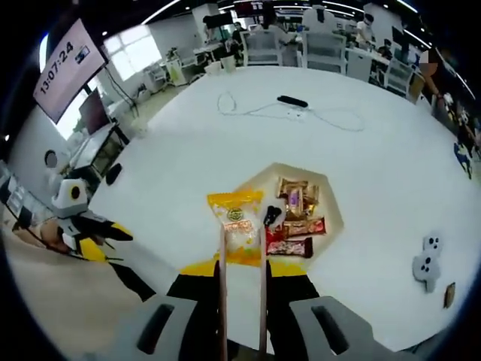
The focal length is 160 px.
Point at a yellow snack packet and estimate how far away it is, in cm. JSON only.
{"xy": [236, 210], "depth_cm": 14.5}
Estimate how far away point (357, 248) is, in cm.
22.9
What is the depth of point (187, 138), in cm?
49.9
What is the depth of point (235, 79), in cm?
72.7
